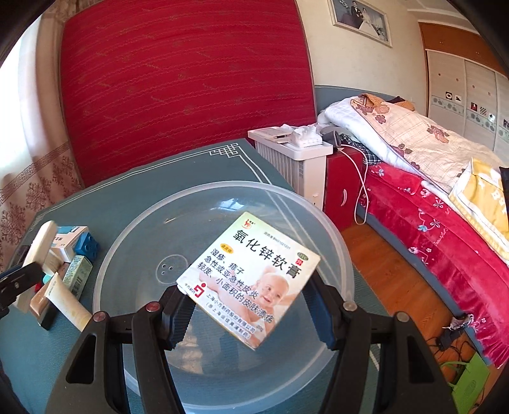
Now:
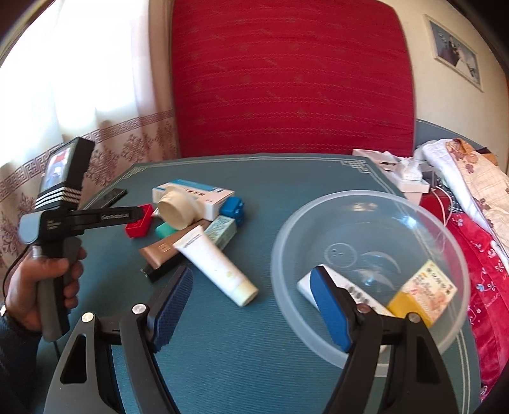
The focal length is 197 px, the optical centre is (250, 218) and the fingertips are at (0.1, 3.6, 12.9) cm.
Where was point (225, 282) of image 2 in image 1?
[73, 320]
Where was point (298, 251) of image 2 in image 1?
[119, 276]
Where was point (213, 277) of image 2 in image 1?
[68, 317]
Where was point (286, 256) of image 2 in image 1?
[105, 286]
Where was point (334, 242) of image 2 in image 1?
[166, 255]
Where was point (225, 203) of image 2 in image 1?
[78, 242]
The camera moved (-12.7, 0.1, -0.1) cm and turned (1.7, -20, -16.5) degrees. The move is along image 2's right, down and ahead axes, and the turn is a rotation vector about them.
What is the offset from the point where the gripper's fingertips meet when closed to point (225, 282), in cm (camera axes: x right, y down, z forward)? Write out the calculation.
Match in image 1: (73, 320)
Lens distortion: too large to triangulate
Depth by eye ≈ 17.1 cm
Right of the camera ≈ -2.2 cm
Down from the camera ≈ 5.9 cm
Offset = (right, down, depth) - fingertips = (-2.2, 5.9, 17.1) - (0.1, 3.6, 12.9) = (-2.3, 2.3, 4.2) cm
Between the fingers? no
